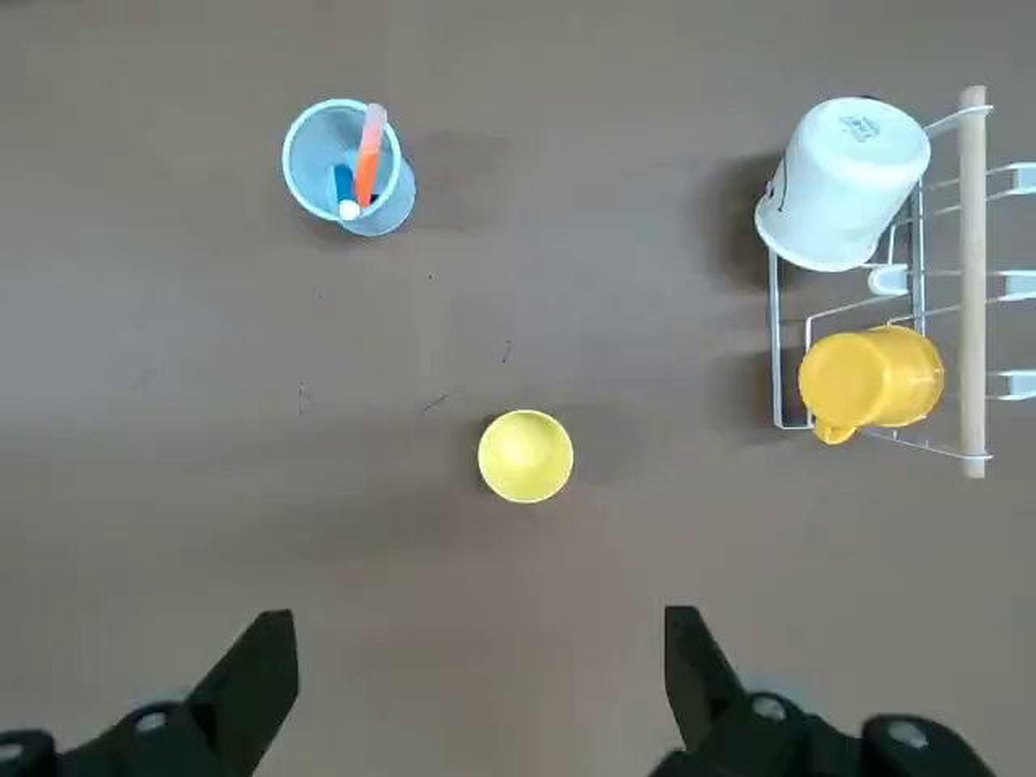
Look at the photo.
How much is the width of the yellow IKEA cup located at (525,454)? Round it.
approx. 8 centimetres
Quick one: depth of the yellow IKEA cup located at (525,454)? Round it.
approx. 56 centimetres
